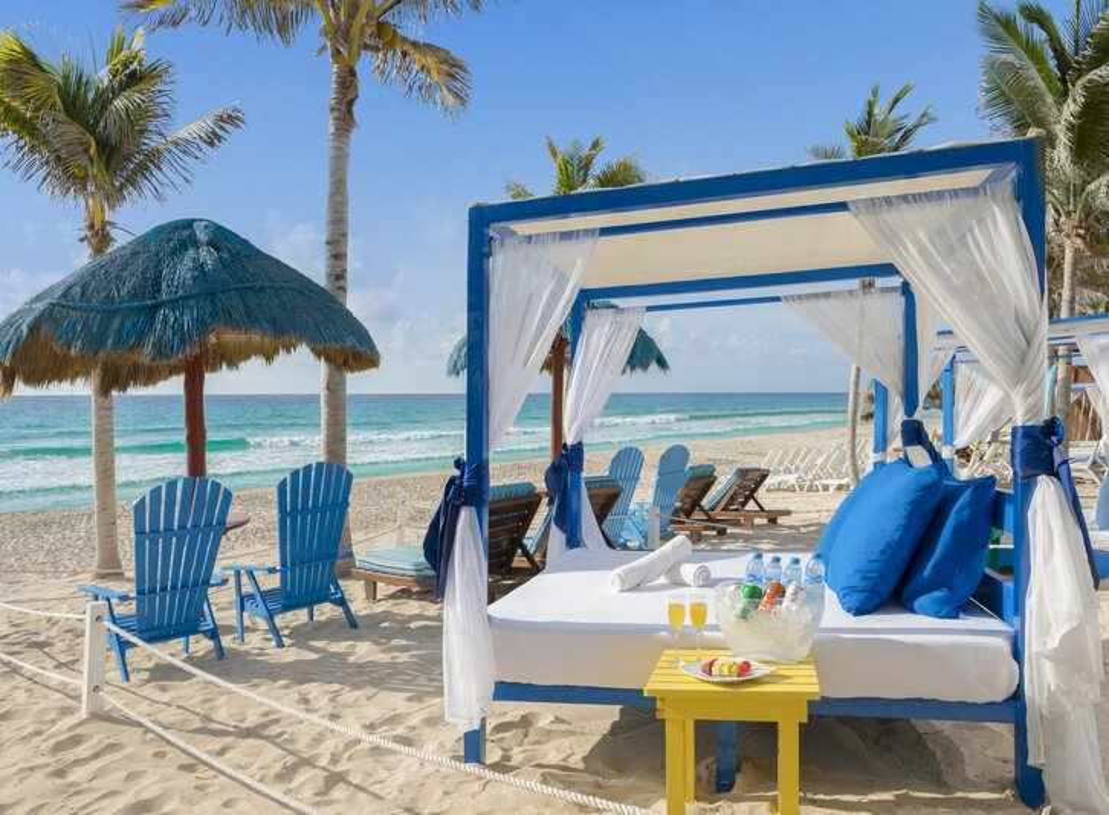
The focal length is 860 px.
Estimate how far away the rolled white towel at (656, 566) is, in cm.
385.0
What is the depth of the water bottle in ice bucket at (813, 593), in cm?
284.4
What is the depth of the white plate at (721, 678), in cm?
265.8
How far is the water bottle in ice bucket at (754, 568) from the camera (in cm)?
335.5
